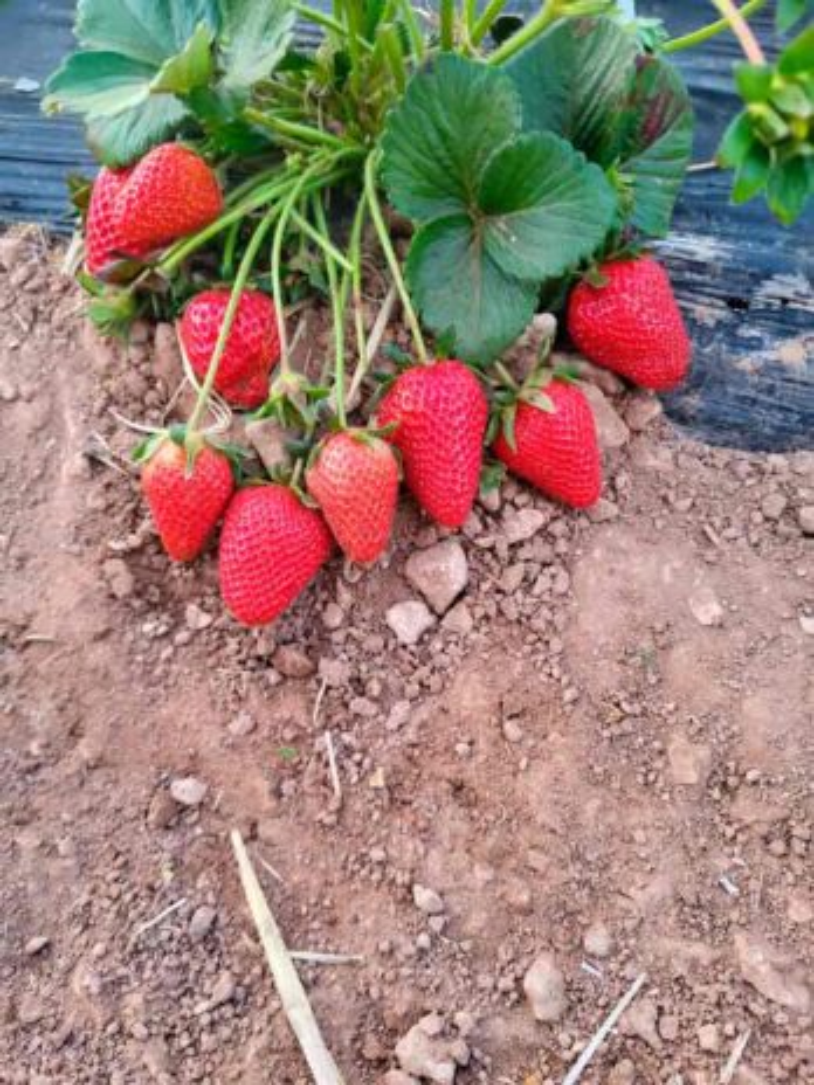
Please tell me the depth of the strawberry leaf at 485,204 as seen from the camera. Roughly is fine.
Answer: 587 mm
What is the distance between the camera and the strawberry calyx at 520,396? Roughly is fine.
Answer: 604 mm
Determine whether the red strawberry at 438,436 is positioned at a distance of less than 800 mm from the camera. True or false?
Answer: True
dist the green stem at 335,316 to the red strawberry at 438,436? Roughly is fine.
Answer: 45 mm
Estimate the camera's range to the green stem at 335,316. Roughly is fine.
Answer: 588 mm
Work out which of point 164,578 and point 803,68 is closer to the camera.
Answer: Point 803,68
What's the camera's distance to point 632,148? Roughly is fine.
Answer: 624 mm
